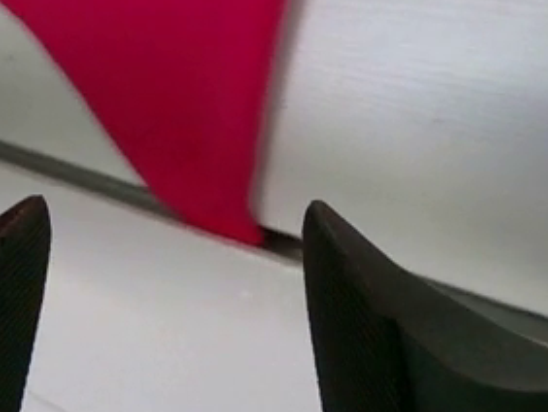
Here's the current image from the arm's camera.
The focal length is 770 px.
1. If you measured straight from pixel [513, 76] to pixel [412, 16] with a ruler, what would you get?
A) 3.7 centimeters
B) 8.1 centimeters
A
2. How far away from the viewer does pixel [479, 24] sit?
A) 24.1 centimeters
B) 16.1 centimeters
A
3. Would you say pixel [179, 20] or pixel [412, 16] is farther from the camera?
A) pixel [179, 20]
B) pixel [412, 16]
A
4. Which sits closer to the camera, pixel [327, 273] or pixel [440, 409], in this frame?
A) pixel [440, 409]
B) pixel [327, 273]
A
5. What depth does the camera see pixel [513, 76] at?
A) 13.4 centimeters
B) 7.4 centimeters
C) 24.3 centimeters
C
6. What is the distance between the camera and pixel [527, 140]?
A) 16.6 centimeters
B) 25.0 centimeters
B
